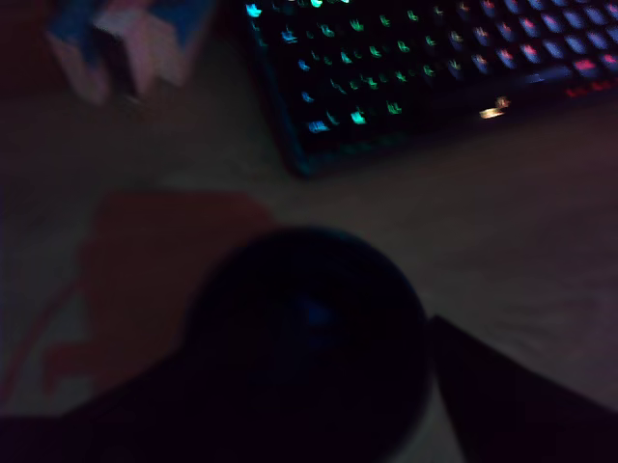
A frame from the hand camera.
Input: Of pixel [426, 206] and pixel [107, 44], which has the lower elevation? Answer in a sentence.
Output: Of pixel [426, 206] and pixel [107, 44], pixel [426, 206] is lower.
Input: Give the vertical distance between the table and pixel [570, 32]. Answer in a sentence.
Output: Relative to the table, the height of pixel [570, 32] is 1.6 inches.
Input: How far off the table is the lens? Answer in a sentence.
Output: The camera is 9.3 inches above the table.
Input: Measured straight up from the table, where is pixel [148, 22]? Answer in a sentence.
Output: Pixel [148, 22] is 1.8 inches above the table.
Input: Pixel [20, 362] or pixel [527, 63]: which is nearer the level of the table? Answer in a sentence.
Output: Of pixel [20, 362] and pixel [527, 63], pixel [20, 362] is lower.
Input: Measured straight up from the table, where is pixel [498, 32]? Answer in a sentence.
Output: Relative to the table, the height of pixel [498, 32] is 1.6 inches.
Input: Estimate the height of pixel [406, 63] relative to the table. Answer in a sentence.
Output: Pixel [406, 63] is 1.5 inches above the table.
